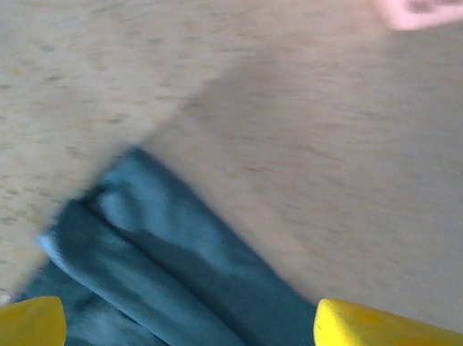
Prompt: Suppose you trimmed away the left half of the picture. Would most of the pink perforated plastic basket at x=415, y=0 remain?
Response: Yes

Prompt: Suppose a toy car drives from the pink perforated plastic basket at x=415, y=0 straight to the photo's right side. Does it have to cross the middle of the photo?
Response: No

